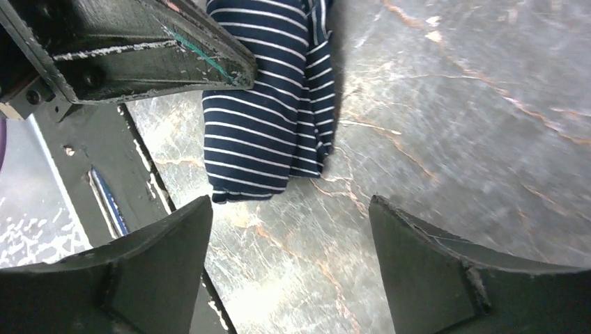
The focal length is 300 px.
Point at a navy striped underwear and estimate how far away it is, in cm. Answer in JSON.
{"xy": [270, 122], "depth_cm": 14.9}
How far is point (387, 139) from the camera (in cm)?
15.9
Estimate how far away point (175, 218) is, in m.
0.111
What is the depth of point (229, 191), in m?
0.152
